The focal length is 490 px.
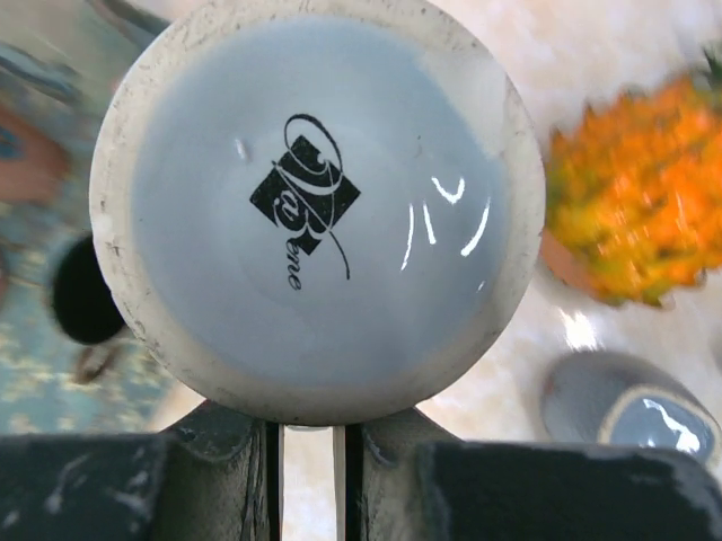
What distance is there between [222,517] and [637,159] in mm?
231

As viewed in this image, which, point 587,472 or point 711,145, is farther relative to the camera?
point 711,145

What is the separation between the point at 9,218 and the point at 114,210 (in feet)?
1.353

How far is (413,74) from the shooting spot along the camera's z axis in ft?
0.267

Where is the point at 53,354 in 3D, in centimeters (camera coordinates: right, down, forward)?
(-24.4, 6.7, 36.8)

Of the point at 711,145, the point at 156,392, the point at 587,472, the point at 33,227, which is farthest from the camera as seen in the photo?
the point at 33,227

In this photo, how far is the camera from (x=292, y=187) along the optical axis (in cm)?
8.2

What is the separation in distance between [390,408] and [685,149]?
0.197m

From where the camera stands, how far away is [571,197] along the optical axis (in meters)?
0.229

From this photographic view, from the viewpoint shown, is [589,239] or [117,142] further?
[589,239]

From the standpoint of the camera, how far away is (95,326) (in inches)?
11.14

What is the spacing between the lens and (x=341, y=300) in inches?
3.25

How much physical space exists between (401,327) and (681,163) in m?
0.187

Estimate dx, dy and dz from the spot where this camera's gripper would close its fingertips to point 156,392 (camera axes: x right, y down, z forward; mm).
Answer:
(-137, 69, 200)

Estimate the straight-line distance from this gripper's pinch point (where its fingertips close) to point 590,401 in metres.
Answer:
0.155

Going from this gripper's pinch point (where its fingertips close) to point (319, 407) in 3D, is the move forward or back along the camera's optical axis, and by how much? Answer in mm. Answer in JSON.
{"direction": "back", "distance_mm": 66}

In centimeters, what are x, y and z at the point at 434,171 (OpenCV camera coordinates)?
(1.2, -1.7, 8.3)

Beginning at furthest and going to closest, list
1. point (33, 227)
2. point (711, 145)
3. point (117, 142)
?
point (33, 227), point (711, 145), point (117, 142)

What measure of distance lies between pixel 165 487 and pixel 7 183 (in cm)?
39.5

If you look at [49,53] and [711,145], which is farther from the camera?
[49,53]

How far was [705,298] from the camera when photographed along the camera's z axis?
0.961 ft

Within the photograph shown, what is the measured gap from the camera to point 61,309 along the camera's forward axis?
10.87 inches

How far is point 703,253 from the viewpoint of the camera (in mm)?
216

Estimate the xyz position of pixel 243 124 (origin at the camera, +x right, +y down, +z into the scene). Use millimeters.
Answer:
(-20, -24, 80)

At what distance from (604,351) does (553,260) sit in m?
0.068

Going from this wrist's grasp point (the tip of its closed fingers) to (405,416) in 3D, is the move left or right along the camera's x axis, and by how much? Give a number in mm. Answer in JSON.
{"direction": "right", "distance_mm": 22}

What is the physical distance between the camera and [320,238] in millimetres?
83
